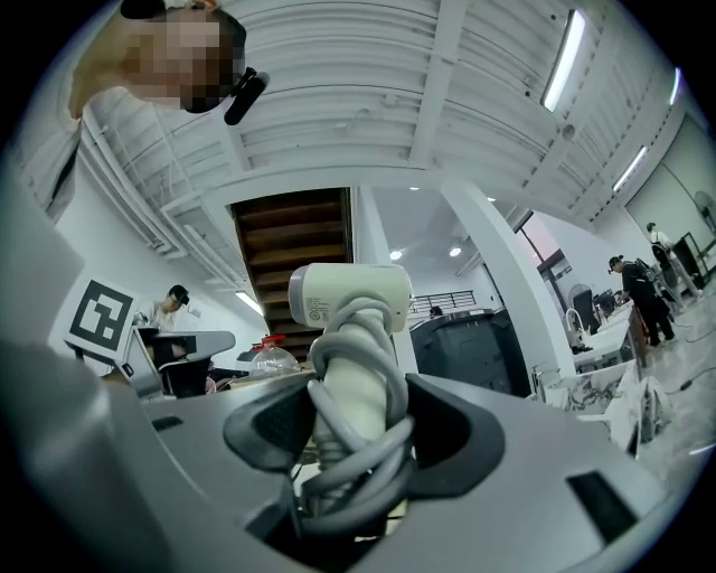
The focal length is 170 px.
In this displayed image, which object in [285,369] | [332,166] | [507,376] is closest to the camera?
[285,369]

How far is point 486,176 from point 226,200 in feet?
9.466

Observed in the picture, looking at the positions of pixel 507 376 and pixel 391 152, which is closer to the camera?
pixel 507 376

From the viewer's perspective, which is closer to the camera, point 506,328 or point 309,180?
point 506,328

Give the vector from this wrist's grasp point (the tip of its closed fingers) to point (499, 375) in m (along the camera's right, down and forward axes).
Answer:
(0.829, 0.445, 0.671)

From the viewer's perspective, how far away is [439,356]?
874 mm

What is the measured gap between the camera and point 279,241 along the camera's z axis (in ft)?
5.864

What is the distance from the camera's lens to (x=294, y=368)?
0.731 meters

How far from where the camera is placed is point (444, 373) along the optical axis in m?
0.825

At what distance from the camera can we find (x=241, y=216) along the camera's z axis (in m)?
1.529

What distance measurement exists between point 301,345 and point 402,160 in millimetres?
2744

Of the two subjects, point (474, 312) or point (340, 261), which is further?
point (340, 261)

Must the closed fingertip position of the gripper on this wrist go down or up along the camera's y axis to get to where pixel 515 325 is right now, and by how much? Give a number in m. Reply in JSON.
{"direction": "down", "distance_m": 0.164}

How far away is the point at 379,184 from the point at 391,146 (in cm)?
42.8

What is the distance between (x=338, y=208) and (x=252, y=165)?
99.4 centimetres

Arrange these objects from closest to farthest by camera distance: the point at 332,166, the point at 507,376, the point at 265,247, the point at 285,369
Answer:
the point at 285,369, the point at 507,376, the point at 332,166, the point at 265,247

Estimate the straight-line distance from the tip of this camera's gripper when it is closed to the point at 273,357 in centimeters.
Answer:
77.1

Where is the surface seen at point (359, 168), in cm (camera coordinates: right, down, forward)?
(-1.4, -108.3, 129.1)

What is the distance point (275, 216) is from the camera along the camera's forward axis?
5.371ft

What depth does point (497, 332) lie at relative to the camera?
984mm

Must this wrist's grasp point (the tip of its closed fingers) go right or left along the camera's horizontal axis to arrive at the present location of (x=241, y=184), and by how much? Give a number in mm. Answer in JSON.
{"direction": "left", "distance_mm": 1078}

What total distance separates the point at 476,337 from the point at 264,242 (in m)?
2.177

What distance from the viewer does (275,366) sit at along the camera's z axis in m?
0.677

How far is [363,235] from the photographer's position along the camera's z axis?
60.25 inches

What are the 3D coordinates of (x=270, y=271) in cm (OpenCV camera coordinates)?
(-116.4, -26.0, 200.1)

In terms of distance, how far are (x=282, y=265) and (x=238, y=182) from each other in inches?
40.87

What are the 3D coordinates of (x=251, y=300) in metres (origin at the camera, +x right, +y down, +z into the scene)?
(-2.052, 0.163, 2.828)
